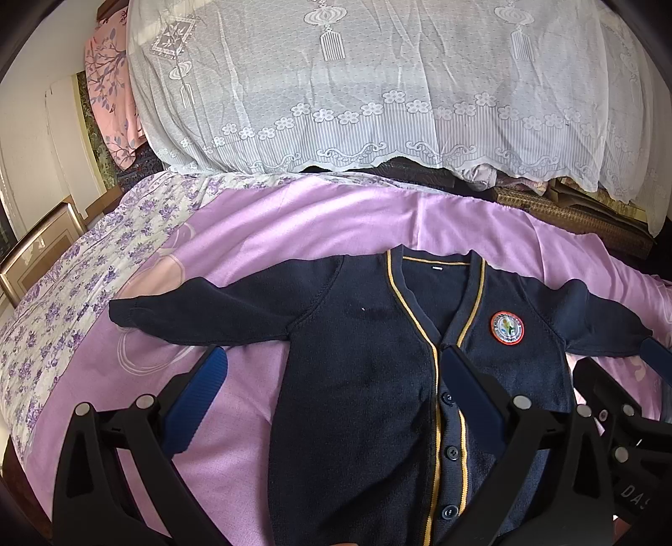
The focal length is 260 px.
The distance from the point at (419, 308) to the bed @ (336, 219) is 8 inches.
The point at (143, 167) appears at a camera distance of 37 inches.
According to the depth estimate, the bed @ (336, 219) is 17 inches from the camera.
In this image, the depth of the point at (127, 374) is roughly 9 inches.
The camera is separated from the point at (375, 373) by 10 inches.
